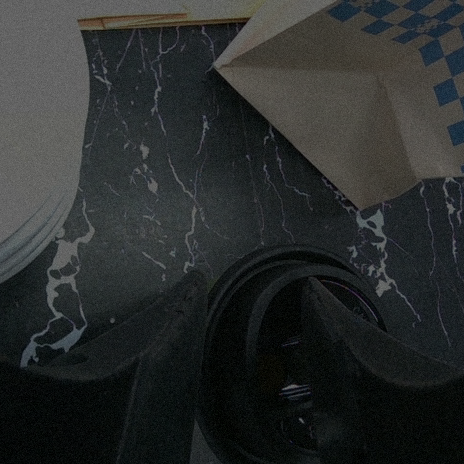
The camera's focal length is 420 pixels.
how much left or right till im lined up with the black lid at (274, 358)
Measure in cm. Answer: 0.7 centimetres right
